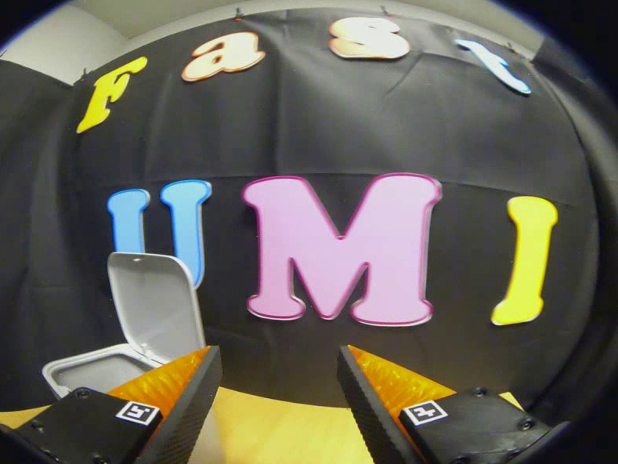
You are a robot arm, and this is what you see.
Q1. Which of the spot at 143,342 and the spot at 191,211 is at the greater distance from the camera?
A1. the spot at 191,211

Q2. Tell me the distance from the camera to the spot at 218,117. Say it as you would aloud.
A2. forty-seven centimetres

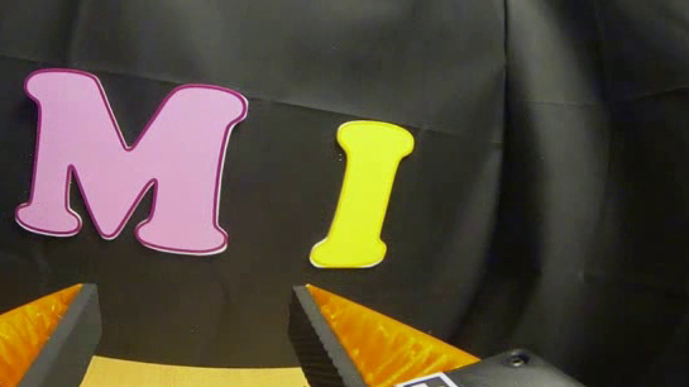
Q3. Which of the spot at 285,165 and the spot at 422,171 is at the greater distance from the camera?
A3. the spot at 422,171

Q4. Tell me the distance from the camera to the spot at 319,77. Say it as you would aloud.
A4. sixty-four centimetres

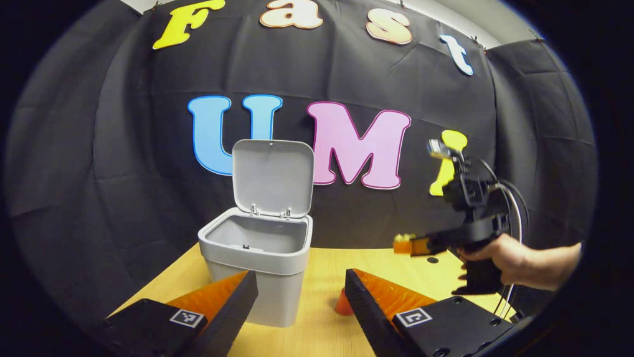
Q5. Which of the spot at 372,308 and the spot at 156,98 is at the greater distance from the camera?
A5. the spot at 156,98

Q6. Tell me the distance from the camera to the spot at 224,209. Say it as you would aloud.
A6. sixty-nine centimetres

